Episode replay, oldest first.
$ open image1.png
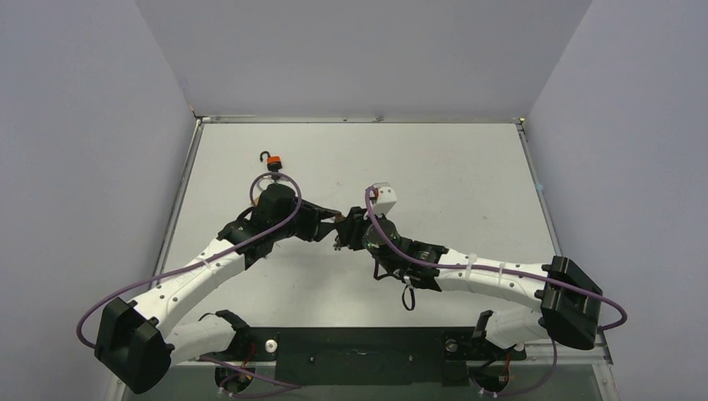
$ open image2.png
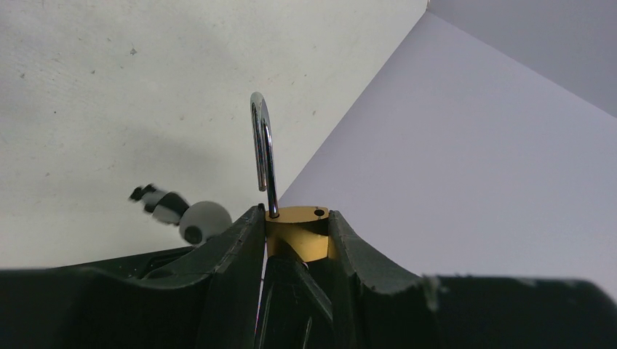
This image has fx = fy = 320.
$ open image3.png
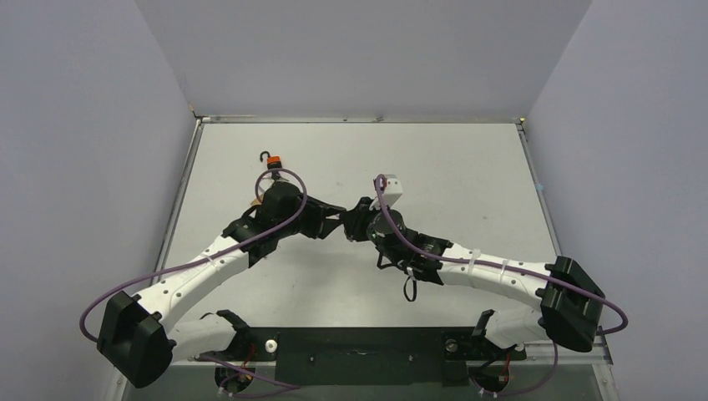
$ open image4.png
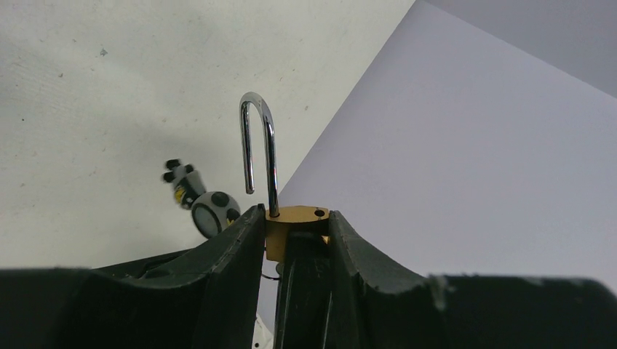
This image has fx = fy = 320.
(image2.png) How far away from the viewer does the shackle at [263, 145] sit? 133 mm
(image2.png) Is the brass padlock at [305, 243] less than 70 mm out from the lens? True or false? False
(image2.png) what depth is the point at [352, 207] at 796 mm
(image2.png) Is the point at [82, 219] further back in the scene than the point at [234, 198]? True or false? False
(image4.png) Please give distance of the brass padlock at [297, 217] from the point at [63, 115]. 196 mm
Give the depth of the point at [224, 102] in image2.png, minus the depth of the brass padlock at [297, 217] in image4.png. 209 mm
